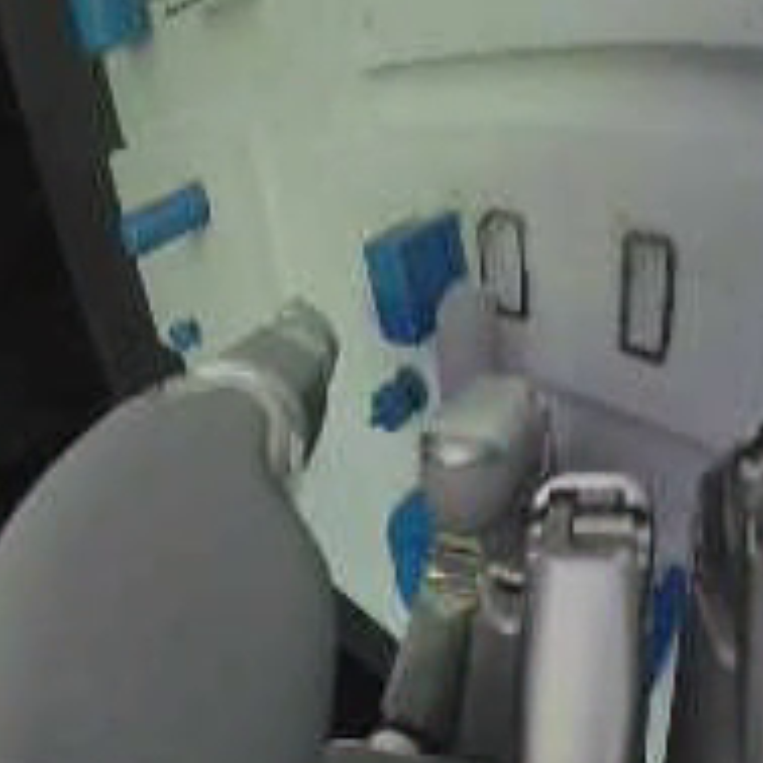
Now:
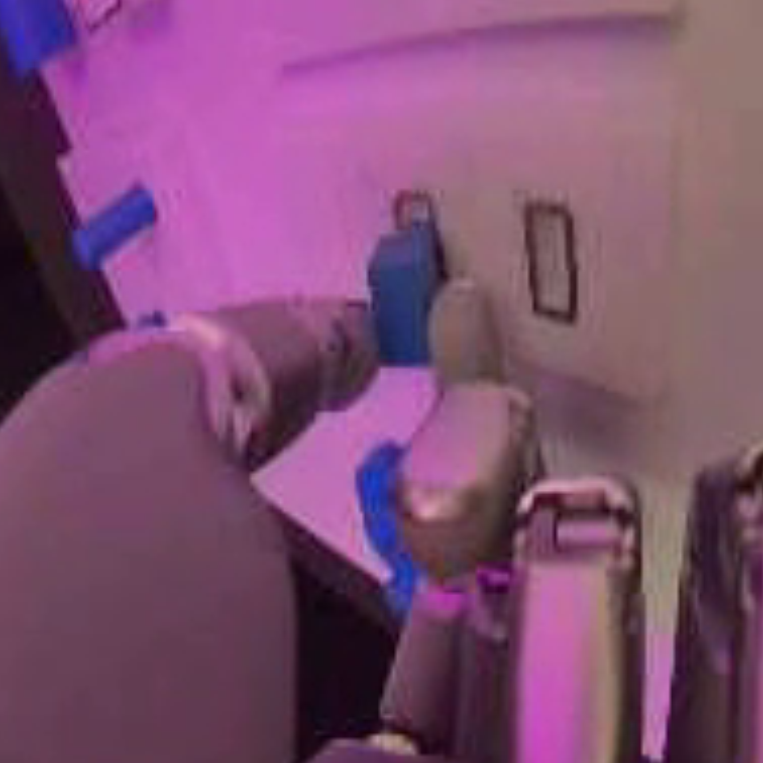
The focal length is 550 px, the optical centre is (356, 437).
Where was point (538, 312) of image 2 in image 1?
[624, 349]
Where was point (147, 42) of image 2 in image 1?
[226, 36]
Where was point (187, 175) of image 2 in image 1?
[248, 178]
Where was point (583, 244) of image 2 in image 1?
[681, 282]
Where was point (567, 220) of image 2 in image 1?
[668, 254]
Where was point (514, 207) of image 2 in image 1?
[613, 236]
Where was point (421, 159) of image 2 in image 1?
[515, 178]
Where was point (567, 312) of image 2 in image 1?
[655, 353]
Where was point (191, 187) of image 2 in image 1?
[251, 192]
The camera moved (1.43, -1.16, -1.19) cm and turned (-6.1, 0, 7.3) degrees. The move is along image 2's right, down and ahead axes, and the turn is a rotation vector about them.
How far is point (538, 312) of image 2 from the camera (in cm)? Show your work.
In image 1: (624, 349)
Lens distortion: too large to triangulate
Depth ≈ 12.4 cm
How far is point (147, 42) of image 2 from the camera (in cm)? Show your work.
In image 1: (226, 36)
Lens distortion: too large to triangulate
Depth ≈ 17.7 cm
